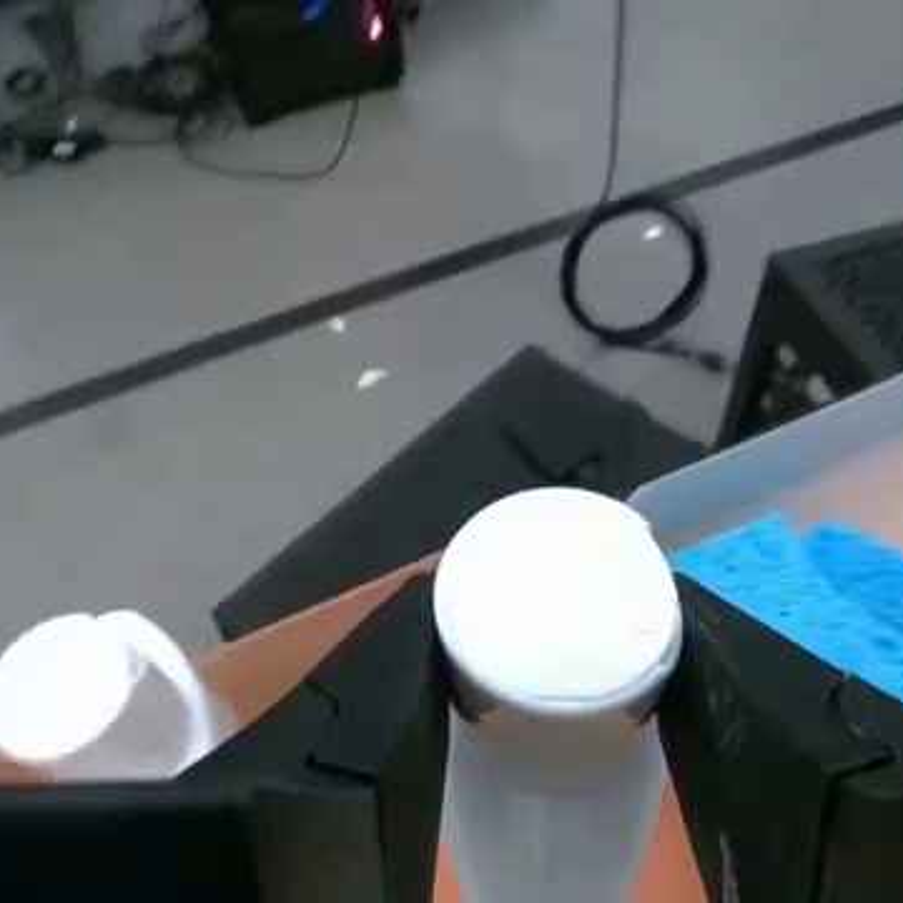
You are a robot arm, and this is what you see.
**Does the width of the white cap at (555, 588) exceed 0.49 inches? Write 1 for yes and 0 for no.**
1

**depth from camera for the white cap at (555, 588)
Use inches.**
Roughly 3.6 inches from the viewpoint.

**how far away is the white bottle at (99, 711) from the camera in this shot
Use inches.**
5.3 inches from the camera.

